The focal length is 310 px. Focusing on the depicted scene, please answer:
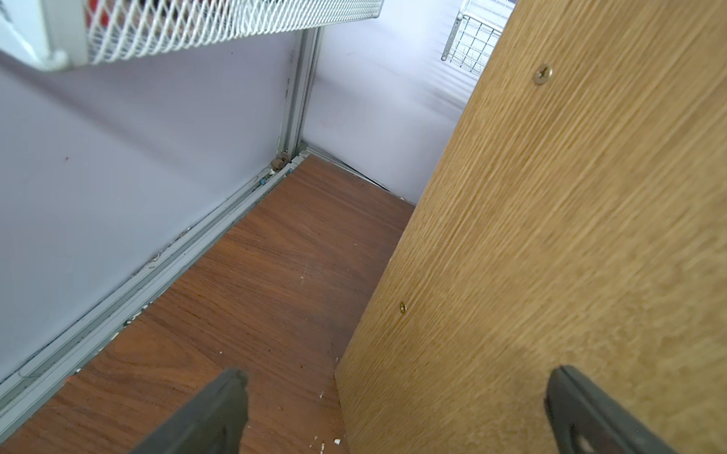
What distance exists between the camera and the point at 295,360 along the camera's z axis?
339 millimetres

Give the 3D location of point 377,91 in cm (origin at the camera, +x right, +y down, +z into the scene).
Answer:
(2.4, -21.2, 51.5)

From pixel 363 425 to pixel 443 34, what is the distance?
46.0 cm

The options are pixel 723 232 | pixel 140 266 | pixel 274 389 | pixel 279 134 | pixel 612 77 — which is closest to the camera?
pixel 723 232

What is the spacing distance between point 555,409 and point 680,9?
110 mm

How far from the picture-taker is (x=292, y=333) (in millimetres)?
358

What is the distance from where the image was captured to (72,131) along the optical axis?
0.843ft

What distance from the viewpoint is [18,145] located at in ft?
0.756

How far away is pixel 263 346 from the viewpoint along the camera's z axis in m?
0.340

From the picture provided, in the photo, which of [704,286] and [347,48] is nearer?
[704,286]

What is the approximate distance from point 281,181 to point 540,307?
0.462 metres

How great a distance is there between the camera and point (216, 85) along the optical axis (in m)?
0.375

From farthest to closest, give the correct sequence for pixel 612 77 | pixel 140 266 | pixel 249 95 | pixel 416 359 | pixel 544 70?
pixel 249 95 > pixel 140 266 > pixel 416 359 > pixel 544 70 > pixel 612 77

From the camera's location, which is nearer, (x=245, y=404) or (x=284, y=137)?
(x=245, y=404)

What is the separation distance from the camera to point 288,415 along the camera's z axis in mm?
305

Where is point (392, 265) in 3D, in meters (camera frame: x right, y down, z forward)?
(0.022, 0.025, 0.228)

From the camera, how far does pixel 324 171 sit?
1.883 ft

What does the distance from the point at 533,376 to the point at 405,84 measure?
45.8 cm

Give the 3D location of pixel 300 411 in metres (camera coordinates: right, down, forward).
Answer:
(-0.056, 0.158, 0.310)

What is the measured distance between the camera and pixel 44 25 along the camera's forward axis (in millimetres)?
68

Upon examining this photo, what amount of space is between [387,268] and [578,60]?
16.6 cm

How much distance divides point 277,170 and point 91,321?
322 mm

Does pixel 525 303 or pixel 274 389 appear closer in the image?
pixel 525 303
